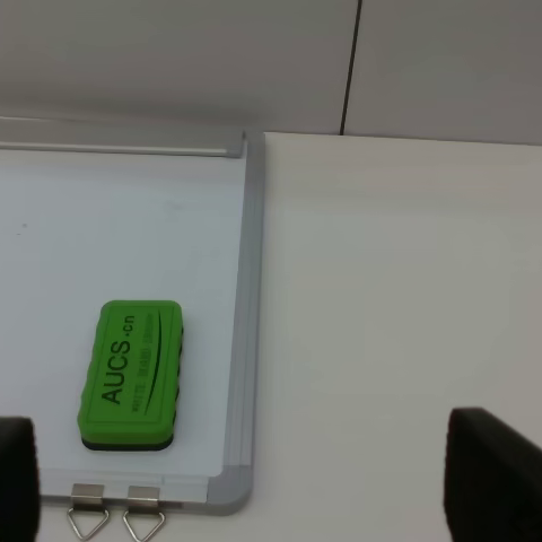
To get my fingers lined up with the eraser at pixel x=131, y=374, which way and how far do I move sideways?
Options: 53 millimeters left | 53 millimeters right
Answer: 53 millimeters left
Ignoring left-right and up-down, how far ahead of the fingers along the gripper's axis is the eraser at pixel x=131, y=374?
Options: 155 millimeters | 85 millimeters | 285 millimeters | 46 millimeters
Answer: 285 millimeters
